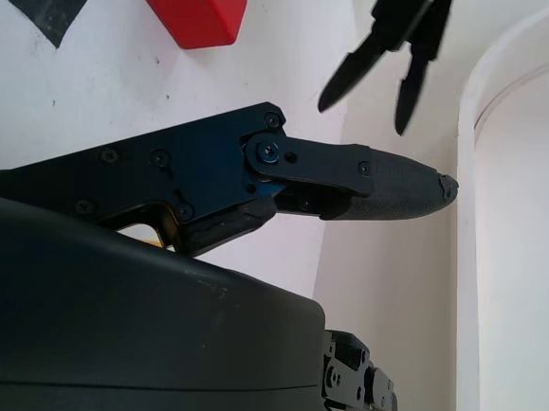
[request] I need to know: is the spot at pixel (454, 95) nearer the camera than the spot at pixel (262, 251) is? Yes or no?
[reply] no
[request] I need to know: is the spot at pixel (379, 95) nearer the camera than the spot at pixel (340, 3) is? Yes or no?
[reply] no
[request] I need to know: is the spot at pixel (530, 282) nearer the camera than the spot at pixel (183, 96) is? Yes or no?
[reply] no
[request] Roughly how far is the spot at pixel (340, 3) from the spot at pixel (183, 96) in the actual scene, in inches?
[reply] 23.5
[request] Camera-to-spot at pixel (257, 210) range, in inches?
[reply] 3.5
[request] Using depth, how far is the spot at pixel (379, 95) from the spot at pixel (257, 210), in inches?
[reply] 39.5
